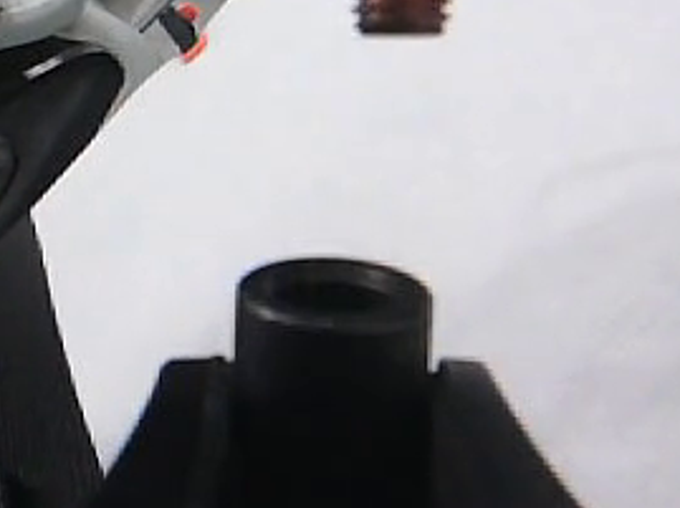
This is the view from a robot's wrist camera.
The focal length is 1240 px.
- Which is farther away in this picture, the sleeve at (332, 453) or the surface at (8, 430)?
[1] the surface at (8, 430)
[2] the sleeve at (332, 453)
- 1
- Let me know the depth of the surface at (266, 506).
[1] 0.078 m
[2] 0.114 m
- 2
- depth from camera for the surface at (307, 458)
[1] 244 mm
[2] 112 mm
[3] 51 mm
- 2
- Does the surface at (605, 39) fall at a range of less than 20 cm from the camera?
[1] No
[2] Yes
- 1
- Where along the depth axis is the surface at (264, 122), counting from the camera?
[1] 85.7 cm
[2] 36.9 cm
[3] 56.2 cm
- 3
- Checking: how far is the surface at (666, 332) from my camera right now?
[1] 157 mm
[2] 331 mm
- 2
